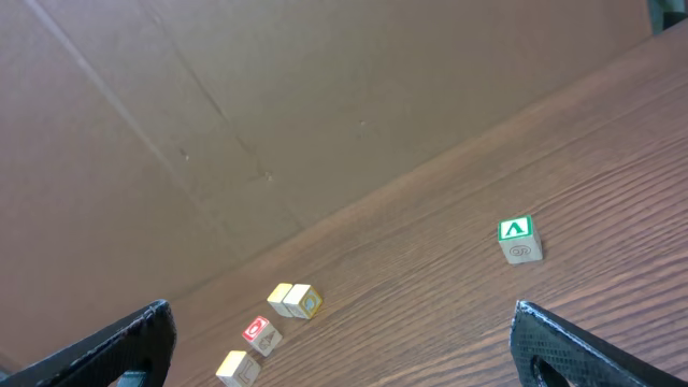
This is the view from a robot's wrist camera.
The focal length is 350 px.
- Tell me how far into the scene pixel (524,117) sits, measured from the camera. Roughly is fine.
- 22 in
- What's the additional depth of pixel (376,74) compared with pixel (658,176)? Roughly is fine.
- 10 in
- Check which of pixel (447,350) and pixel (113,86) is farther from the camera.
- pixel (113,86)
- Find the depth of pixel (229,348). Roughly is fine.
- 18 in
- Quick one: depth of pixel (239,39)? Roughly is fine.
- 21 in
